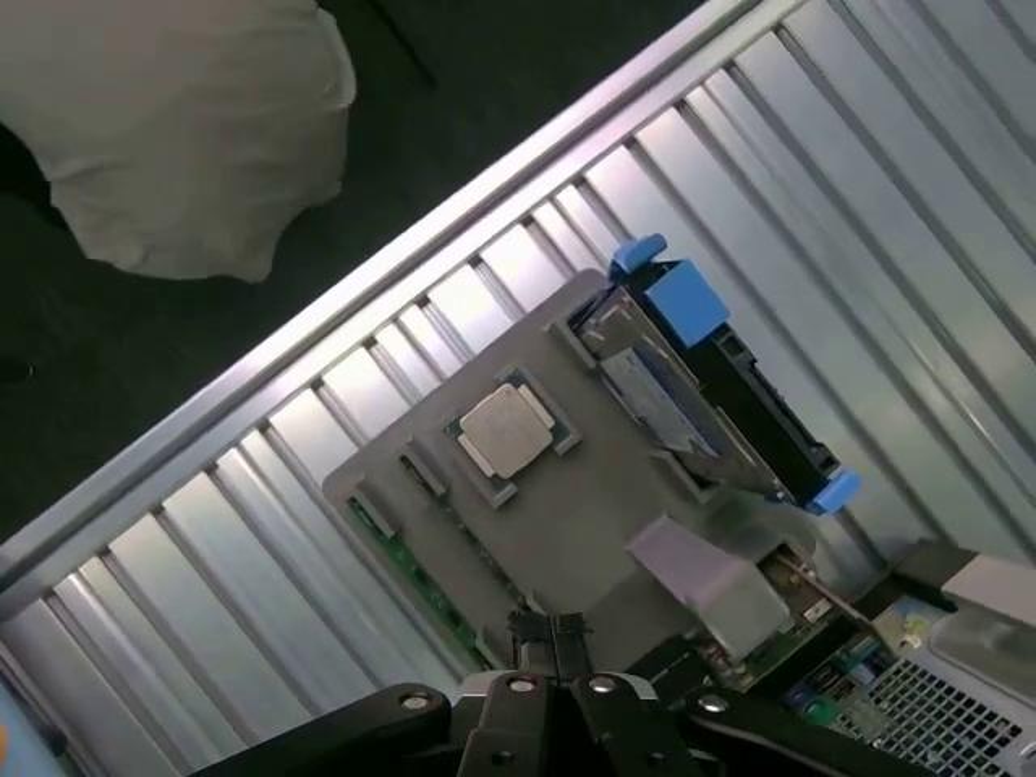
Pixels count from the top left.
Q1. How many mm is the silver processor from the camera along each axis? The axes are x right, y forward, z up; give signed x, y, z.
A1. (-1, 360, -19)

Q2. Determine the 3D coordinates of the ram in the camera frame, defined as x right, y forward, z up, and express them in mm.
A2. (-51, 348, -104)

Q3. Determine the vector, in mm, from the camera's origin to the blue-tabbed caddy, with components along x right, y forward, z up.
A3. (71, 229, 12)

